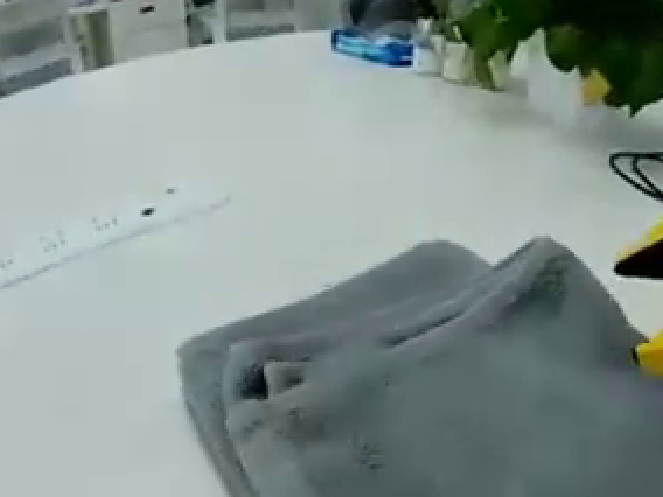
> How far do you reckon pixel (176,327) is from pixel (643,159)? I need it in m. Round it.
0.58 metres.
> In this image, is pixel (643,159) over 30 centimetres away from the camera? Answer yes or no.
Yes.
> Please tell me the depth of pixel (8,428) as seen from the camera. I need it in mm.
195 millimetres.
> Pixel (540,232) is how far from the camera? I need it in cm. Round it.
36 centimetres.
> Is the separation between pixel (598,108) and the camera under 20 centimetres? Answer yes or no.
No.
